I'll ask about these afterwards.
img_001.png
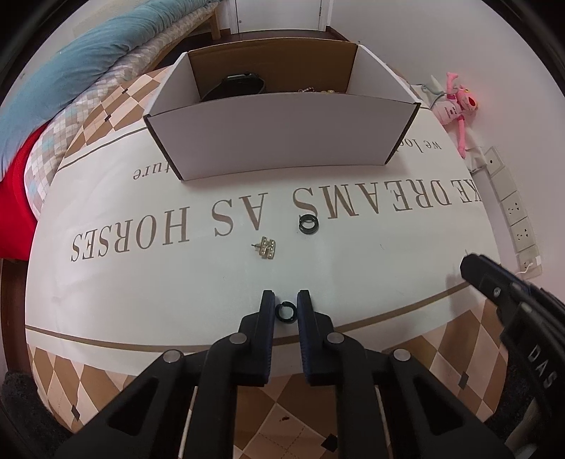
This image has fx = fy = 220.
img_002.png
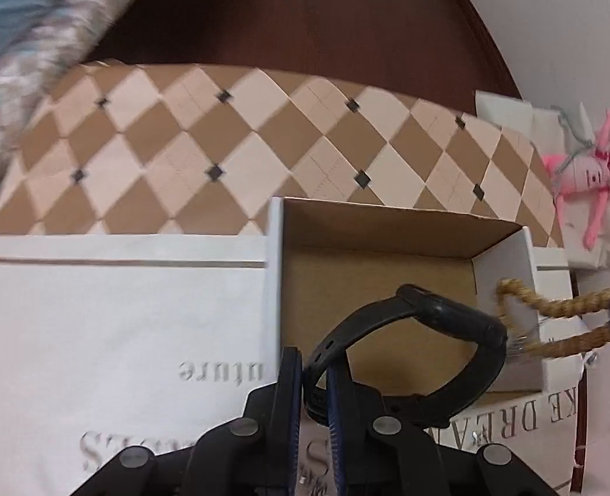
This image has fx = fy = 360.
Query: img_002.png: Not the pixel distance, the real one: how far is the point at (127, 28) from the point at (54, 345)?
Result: The direct distance between the point at (127, 28) and the point at (54, 345) works out to 114 centimeters.
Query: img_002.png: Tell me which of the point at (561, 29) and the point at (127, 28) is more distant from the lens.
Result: As for the point at (561, 29) and the point at (127, 28), the farther away is the point at (127, 28).
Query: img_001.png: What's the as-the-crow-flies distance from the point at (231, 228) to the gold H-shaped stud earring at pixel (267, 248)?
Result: In the real scene, the point at (231, 228) and the gold H-shaped stud earring at pixel (267, 248) are separated by 3 centimeters, point to point.
